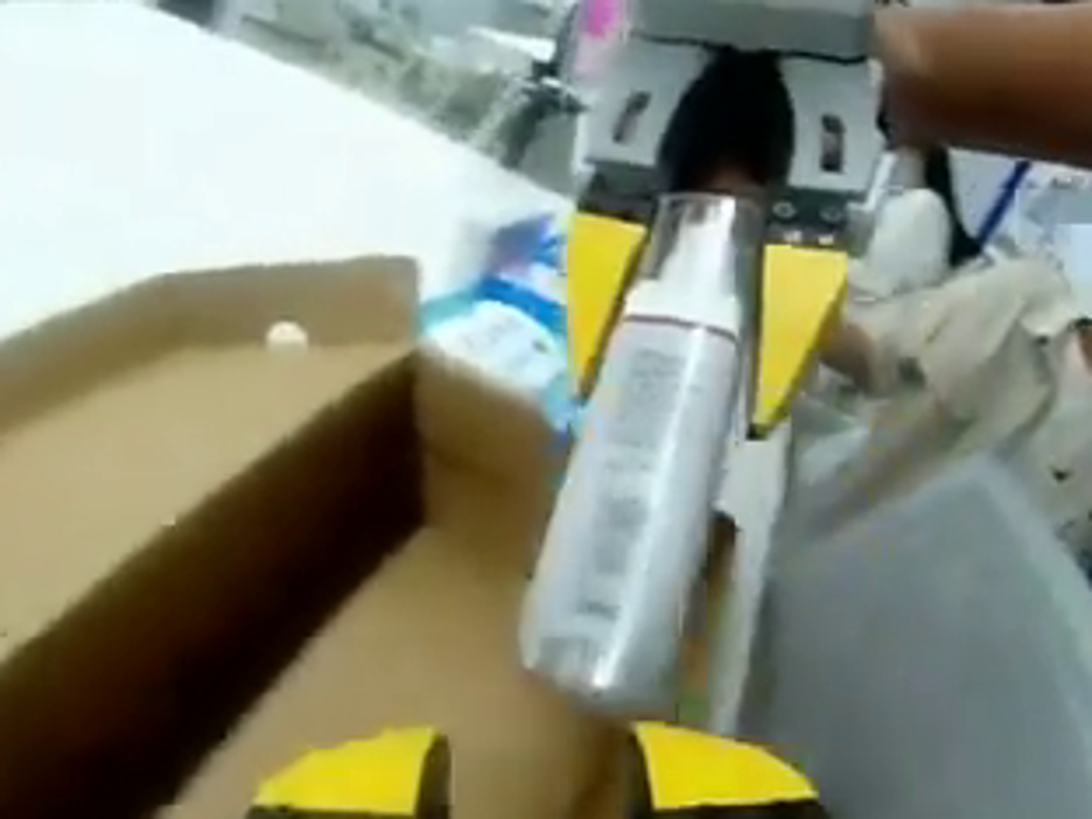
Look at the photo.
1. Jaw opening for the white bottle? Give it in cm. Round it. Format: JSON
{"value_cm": 3}
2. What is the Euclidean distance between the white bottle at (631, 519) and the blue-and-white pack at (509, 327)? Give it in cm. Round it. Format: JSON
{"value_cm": 35}
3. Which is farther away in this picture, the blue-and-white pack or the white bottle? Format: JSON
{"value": "blue-and-white pack"}
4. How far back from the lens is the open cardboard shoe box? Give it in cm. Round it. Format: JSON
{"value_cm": 24}
